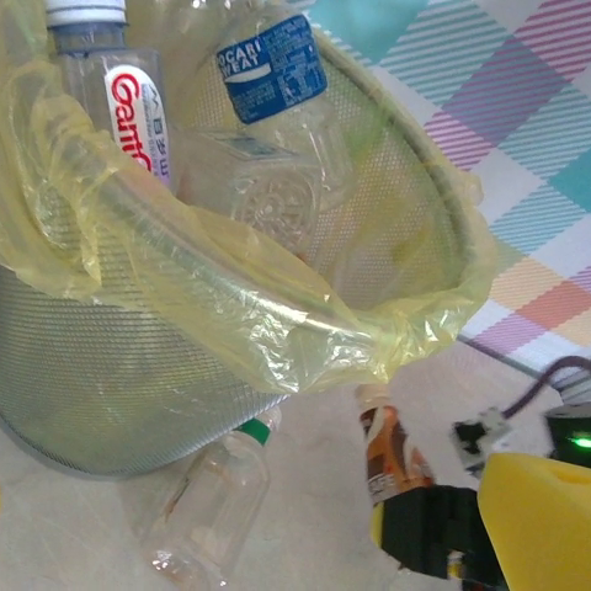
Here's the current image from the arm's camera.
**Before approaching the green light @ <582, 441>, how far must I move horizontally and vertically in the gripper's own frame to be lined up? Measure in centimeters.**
right by 21.3; down by 13.5

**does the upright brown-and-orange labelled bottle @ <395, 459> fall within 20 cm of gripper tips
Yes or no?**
no

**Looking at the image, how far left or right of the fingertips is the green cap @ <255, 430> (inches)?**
right by 0.7

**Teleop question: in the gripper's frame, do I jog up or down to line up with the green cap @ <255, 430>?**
down

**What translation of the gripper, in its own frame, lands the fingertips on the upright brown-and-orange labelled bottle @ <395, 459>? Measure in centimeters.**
right by 13.9; down by 23.4; forward by 24.1

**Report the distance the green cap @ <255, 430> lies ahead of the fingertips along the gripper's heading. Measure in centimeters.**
25.5

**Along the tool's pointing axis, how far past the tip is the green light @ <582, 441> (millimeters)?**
155

